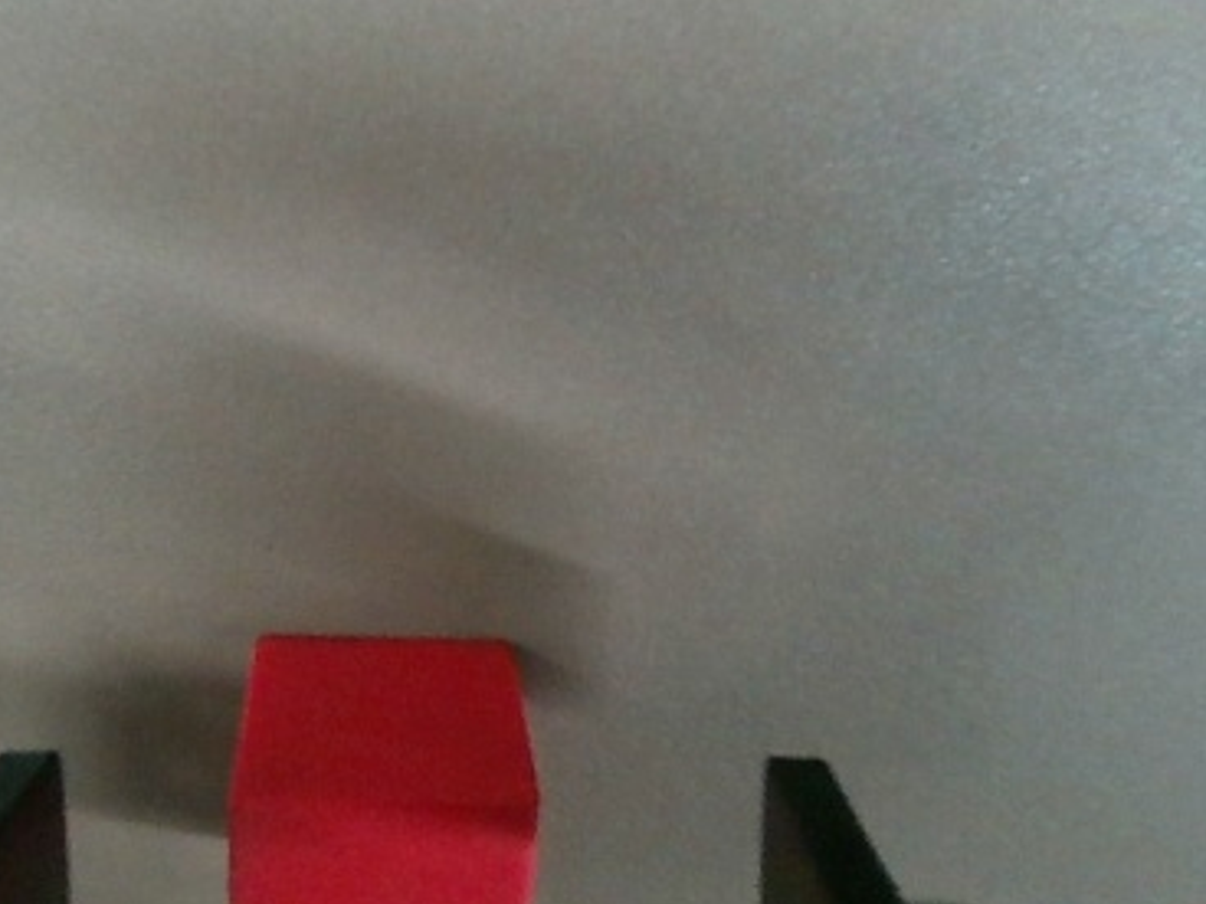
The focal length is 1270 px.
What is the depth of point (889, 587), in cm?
17.3
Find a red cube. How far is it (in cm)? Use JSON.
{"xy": [388, 774], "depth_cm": 14.2}
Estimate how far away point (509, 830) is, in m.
0.138
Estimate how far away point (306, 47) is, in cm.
14.5
